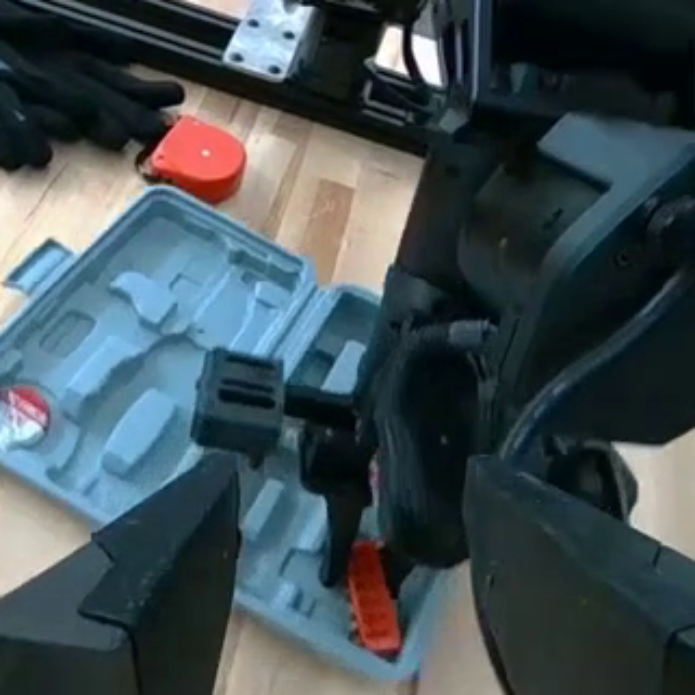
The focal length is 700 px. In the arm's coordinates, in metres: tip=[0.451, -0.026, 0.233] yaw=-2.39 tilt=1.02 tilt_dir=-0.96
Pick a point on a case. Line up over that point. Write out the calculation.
Case: at (130, 360)
Spot straight below the gripper: below the image
Error right in the image ≈ -0.050 m
Error up in the image ≈ 0.187 m
Image right, in the arm's axes = (cos(yaw), sin(yaw)) = (cos(-2.39), sin(-2.39)) = (-0.731, -0.683)
Image up, in the arm's axes = (-sin(yaw), cos(yaw)) = (0.683, -0.731)
Move = error right × image right + error up × image up = -0.050 × (-0.731, -0.683) + 0.187 × (0.683, -0.731) = (0.164, -0.103) m
Target = tip + move = (0.451, -0.026) + (0.164, -0.103) = (0.615, -0.129) m
Length of the move = √(0.164² + (-0.103)²) = 0.194 m
Lined up to begin with (within 0.02 m)? 0.194 ≥ 0.02, so no
